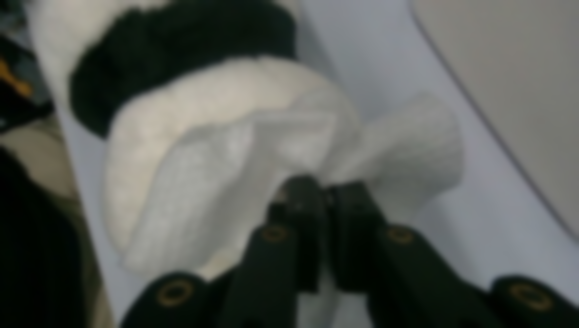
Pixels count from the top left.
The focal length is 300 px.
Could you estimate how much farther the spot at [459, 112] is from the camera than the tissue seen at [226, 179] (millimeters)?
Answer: 136 mm
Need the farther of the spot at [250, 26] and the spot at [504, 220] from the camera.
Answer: The spot at [504, 220]
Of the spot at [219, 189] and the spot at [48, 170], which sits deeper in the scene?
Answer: The spot at [48, 170]
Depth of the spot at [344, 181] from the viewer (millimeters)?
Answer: 93 mm
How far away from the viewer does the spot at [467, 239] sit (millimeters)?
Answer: 204 mm
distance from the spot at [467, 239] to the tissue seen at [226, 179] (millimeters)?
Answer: 190 mm
